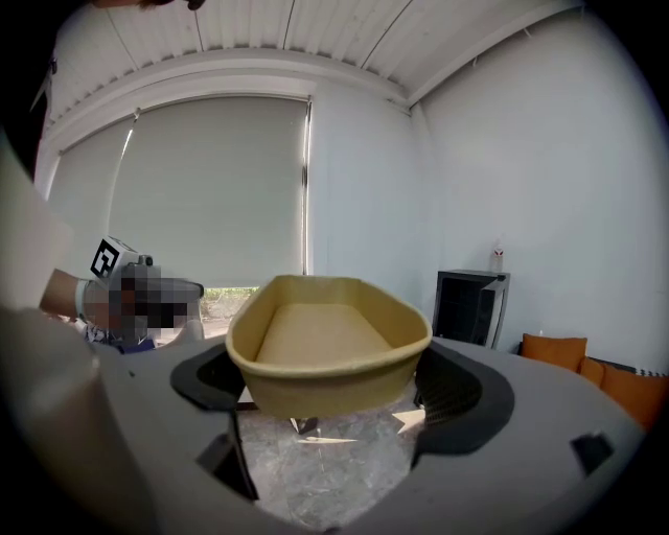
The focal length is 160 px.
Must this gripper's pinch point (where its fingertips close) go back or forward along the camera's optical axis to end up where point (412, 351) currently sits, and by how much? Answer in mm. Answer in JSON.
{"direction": "back", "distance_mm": 37}

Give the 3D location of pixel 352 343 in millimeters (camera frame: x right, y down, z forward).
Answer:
(15, 68, 124)

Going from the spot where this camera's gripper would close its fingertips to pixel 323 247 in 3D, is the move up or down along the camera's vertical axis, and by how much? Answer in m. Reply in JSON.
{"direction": "up", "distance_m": 0.153}

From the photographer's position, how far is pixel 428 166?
3.934 ft

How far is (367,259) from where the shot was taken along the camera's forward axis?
1.107 meters

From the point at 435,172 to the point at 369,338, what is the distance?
62.54 inches

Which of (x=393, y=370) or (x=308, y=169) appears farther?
(x=308, y=169)

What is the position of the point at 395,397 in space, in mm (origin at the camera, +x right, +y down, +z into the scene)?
(38, 84, 77)

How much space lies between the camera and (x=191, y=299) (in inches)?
7.40

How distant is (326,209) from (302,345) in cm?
95.5

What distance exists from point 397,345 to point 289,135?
58.10 inches

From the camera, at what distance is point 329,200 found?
994 mm

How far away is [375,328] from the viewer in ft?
0.452

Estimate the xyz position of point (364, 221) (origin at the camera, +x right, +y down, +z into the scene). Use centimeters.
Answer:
(20.5, -29.7, 108.4)

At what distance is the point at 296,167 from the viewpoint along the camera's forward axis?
1069mm

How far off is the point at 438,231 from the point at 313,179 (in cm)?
109.5

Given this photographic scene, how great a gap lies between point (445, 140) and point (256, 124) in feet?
5.173

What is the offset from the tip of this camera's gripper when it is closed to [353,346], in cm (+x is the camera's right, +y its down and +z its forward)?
(2.2, 1.6, 1.5)

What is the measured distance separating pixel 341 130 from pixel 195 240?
132.4 centimetres

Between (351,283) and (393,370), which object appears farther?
(351,283)

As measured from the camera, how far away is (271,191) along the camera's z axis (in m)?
1.025

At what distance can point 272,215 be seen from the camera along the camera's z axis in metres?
1.040

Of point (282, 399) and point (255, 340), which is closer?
point (282, 399)

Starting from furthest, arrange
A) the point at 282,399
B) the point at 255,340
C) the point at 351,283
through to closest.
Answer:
the point at 351,283
the point at 255,340
the point at 282,399

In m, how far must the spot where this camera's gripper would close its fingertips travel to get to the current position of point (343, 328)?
0.038

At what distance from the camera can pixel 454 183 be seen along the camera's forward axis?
101.6cm

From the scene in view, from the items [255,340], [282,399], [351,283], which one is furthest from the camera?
[351,283]
